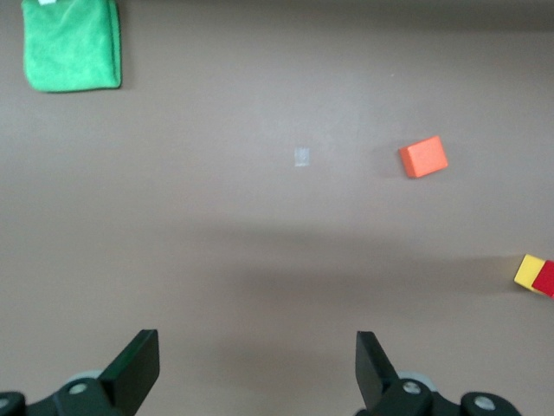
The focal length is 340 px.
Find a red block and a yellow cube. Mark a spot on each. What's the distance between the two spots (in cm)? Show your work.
Red block: pixel (541, 283), depth ≈ 51.2 cm
Yellow cube: pixel (531, 264), depth ≈ 54.3 cm
Gap in the image plane ≈ 2.6 cm
Depth gap = 54.3 − 51.2 = 3.1 cm
Straight-line distance = √(gap in the image plane² + depth gap²) = √(2.6² + 3.1²) = 4.0 cm
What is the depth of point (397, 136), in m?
0.552
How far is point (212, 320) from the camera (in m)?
0.613
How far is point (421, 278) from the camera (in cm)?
57.7
